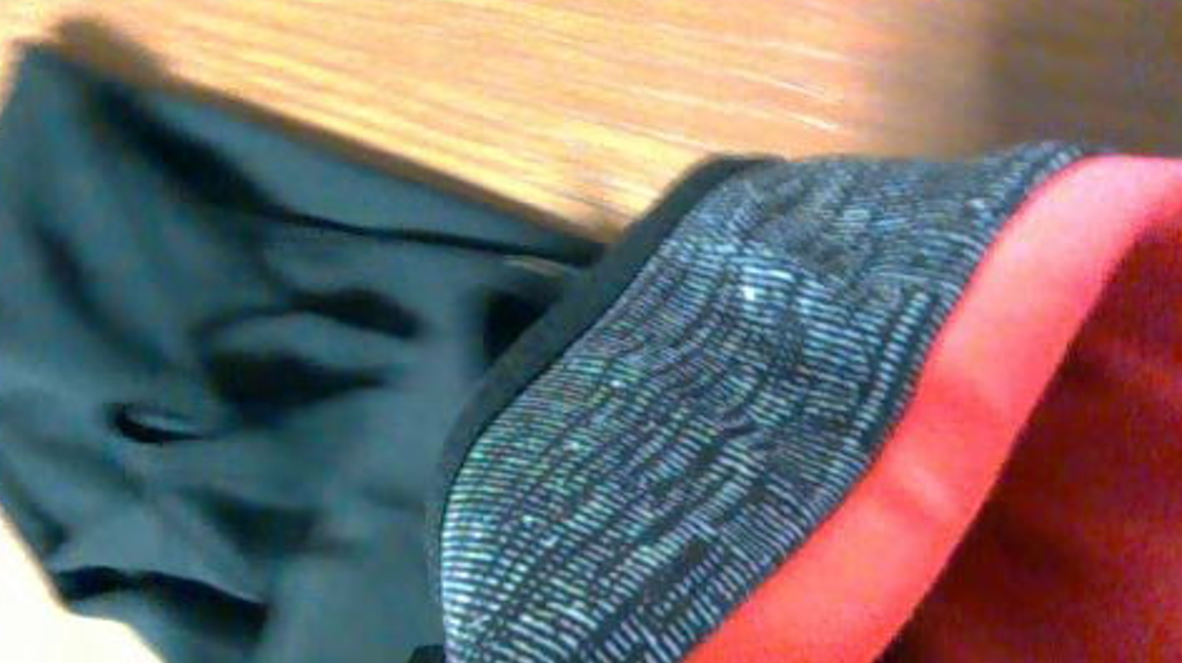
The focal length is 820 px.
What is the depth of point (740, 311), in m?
0.099
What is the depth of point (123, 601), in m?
0.274
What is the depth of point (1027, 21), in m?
0.159
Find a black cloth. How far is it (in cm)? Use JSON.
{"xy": [236, 303], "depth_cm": 24.2}
